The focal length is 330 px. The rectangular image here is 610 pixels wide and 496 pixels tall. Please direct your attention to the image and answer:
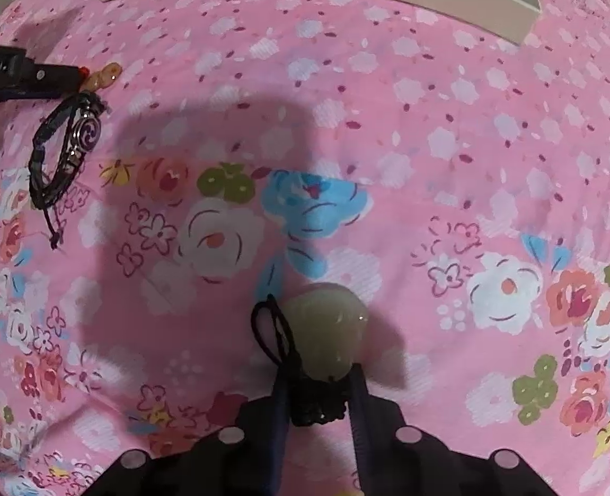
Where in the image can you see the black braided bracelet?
(58, 153)

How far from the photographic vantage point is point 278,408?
85 mm

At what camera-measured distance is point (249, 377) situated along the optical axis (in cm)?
12.0

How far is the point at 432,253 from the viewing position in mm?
124

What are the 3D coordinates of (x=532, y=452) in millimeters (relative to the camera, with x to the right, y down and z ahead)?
(105, 90, 101)

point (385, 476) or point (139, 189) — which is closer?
point (385, 476)

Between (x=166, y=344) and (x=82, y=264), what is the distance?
0.063m

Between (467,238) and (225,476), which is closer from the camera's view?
(225,476)

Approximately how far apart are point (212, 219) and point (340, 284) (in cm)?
6.0

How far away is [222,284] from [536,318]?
0.447ft

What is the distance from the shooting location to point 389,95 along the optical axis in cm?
14.1

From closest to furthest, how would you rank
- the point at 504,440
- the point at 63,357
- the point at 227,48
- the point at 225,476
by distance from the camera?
1. the point at 225,476
2. the point at 504,440
3. the point at 63,357
4. the point at 227,48

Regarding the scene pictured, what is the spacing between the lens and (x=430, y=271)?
0.404 ft

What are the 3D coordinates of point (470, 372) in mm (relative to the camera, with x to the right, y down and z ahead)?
(68, 49, 113)

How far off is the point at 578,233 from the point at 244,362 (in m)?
0.168

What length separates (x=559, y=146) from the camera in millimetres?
128

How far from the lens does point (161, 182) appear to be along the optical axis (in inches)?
5.52

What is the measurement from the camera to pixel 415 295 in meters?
0.122
